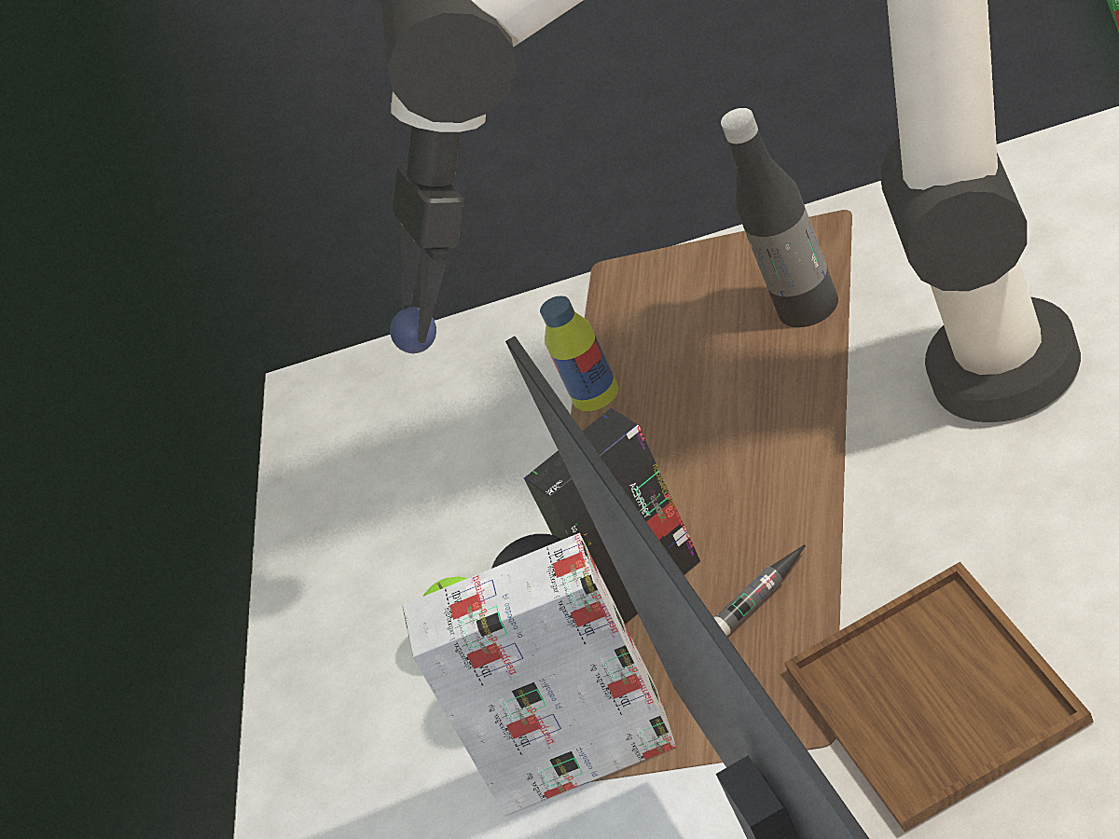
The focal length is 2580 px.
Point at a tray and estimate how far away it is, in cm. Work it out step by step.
Pixel: (936, 695)
Endpoints: (844, 747), (1027, 640)
Size in pixels = √((1027 - 844)² + (747 - 640)²) = 212 px
Actual size ≈ 17.1 cm
Depth = focal length · actual size / size in pixels = 2580 · 17.1 / 212 = 208.1 cm
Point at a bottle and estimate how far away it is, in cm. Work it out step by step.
Pixel: (577, 355)
Endpoints: (553, 363), (597, 343)
Size in pixels = √((597 - 553)² + (363 - 343)²) = 48 px
Actual size ≈ 4.6 cm
Depth = focal length · actual size / size in pixels = 2580 · 4.6 / 48 = 247.2 cm
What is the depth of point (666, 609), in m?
1.730
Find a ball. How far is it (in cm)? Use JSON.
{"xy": [409, 331], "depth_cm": 218.9}
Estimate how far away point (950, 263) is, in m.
2.156
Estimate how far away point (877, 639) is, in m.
2.125
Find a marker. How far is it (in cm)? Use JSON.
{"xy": [755, 593], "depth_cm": 219.4}
